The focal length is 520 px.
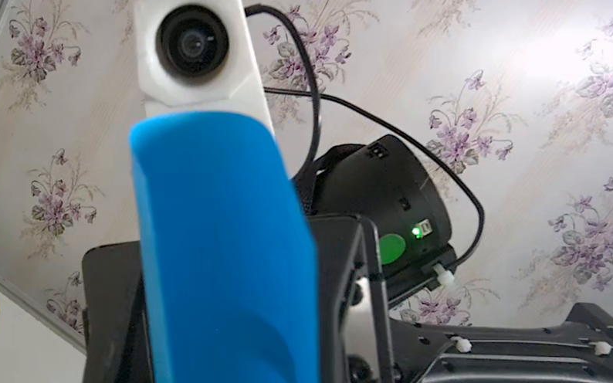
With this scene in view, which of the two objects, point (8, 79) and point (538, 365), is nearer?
point (538, 365)

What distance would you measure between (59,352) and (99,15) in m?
0.46

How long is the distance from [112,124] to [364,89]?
1.204 ft

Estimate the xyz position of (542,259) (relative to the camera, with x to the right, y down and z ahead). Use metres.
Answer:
(0.312, 0.090, 0.822)

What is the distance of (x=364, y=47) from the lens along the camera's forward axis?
751 millimetres

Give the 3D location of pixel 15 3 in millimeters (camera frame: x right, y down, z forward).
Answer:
(-425, -261, 694)

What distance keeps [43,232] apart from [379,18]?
0.58 m

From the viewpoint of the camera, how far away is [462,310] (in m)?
0.83

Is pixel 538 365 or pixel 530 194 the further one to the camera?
pixel 530 194

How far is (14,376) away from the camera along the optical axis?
0.58m

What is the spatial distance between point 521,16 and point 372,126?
21.8 centimetres

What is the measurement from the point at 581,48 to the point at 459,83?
14.5cm

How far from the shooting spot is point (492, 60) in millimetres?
767

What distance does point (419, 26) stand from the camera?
0.75m

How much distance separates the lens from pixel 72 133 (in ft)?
2.44

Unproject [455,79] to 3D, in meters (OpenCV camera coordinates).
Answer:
(0.186, -0.139, 0.768)

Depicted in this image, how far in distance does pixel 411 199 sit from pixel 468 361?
0.12 m

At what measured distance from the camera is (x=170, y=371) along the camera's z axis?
3.34 inches

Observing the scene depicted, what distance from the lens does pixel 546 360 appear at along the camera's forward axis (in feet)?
1.22

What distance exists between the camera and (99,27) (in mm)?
713
